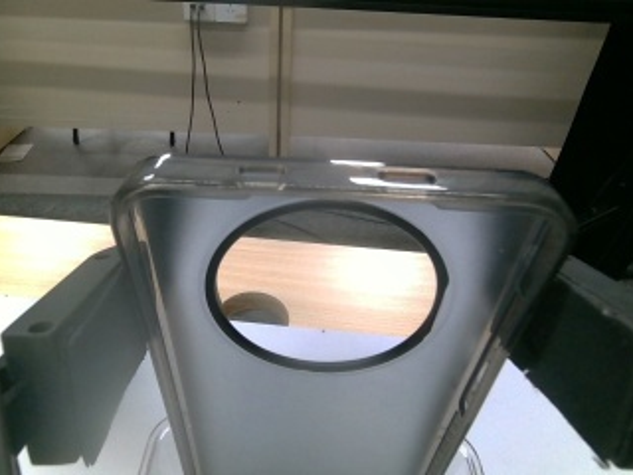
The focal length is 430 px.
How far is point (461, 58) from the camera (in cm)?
121.2
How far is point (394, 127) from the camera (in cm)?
136.0
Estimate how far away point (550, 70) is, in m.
1.220
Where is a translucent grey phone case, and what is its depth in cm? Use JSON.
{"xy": [273, 412], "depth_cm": 9.9}
